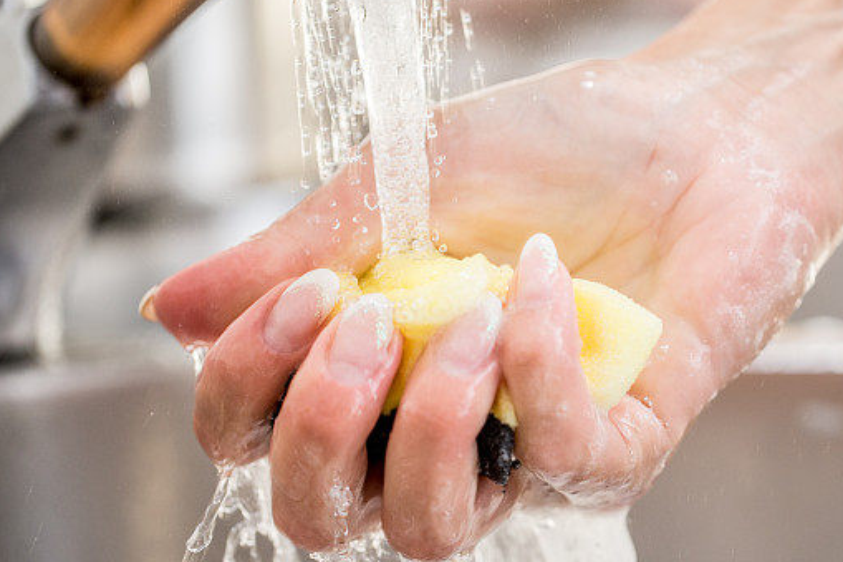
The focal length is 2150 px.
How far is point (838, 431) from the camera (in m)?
0.600
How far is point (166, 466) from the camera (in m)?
0.537
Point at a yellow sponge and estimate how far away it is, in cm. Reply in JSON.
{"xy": [464, 287], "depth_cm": 43.3}
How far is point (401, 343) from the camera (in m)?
0.424
